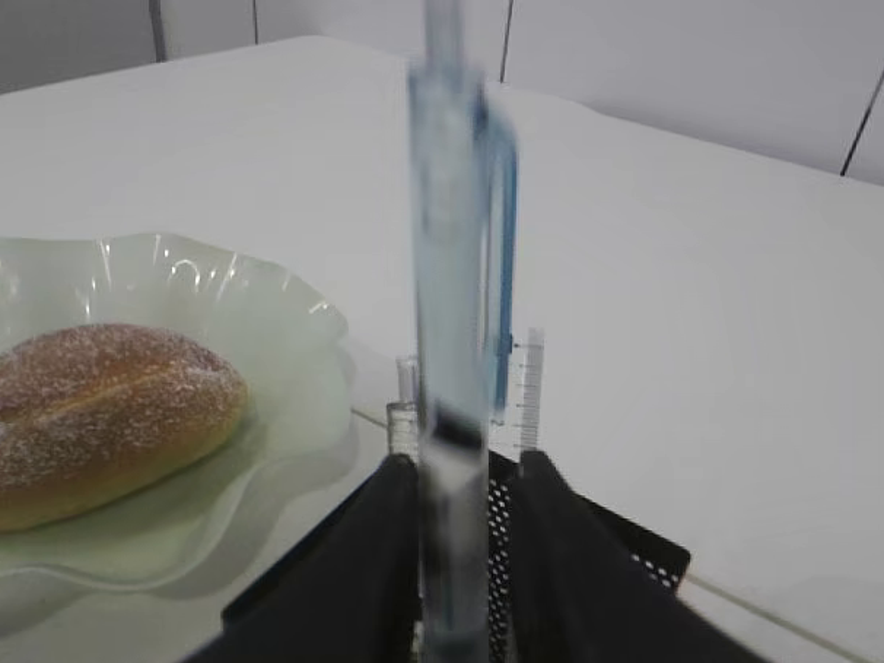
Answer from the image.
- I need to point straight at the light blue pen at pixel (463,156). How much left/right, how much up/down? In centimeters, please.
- 0.0 centimetres to the right / 5.4 centimetres up
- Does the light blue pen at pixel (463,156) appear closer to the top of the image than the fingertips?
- yes
